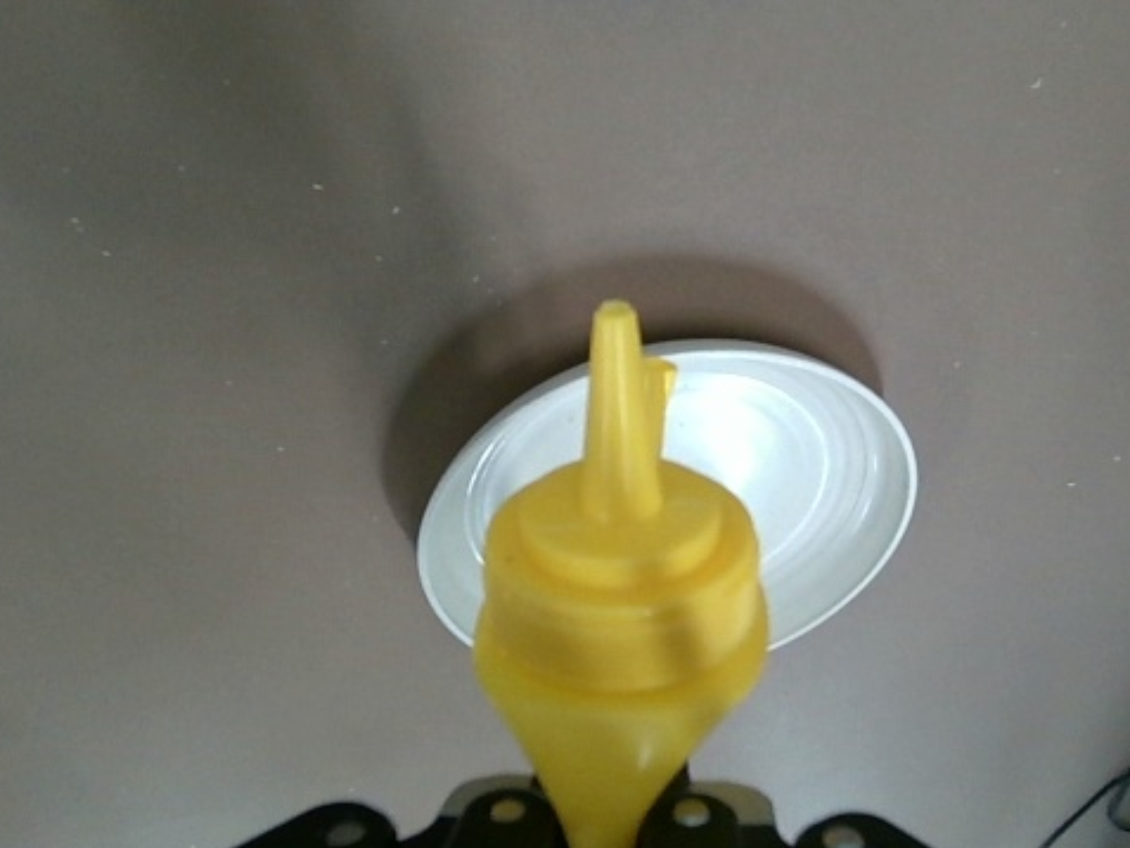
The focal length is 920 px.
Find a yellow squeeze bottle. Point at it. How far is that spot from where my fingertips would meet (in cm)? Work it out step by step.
Where the fingertips would meet: pixel (630, 745), depth: about 16.4 cm
Yellow squeeze bottle: pixel (624, 619), depth: about 11.4 cm
Ahead = object depth - fingertip depth = 11.4 - 16.4 = -5.0 cm
Right of the fingertips: about 0.3 cm
Down from the fingertips: about -3.4 cm
Distance = sqrt(ahead^2 + right^2 + down^2) = sqrt((-5.0)^2 + 0.3^2 + (-3.4)^2) = 6.1 cm
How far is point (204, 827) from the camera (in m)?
0.49
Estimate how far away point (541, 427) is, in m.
0.33
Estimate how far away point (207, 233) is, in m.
0.27
